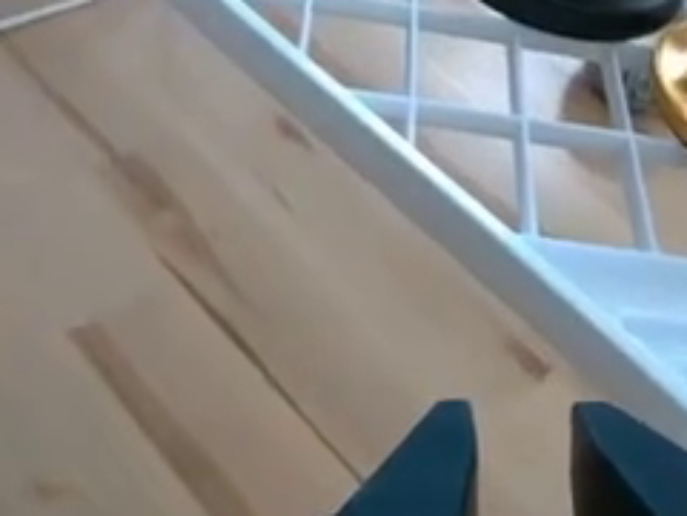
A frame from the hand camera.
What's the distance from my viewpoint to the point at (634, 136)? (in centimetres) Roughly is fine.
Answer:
21 cm.
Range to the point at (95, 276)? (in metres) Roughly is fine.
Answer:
0.35 m.
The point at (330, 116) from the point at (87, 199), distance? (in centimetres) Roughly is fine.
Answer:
19 cm.
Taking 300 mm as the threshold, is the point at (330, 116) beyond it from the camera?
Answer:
Nope.
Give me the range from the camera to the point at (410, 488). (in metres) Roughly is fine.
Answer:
0.08 m.
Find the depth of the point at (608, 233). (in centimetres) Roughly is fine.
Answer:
39 cm.
